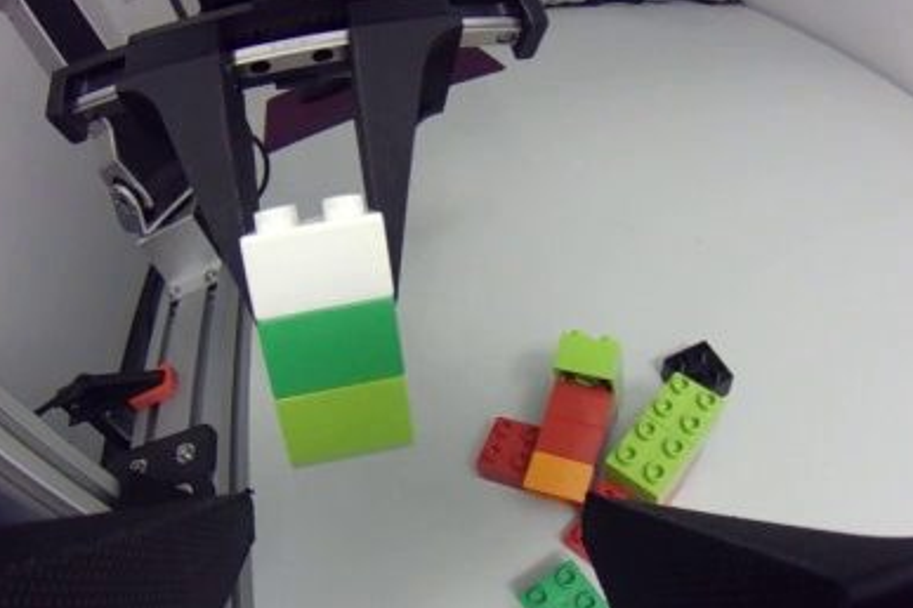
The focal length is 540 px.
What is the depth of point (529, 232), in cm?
41.6
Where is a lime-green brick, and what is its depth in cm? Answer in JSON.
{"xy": [647, 463], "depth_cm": 22.5}
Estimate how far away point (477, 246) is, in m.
0.421
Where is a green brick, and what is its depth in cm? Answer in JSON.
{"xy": [347, 420], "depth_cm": 12.5}
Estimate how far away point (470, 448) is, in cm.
31.1
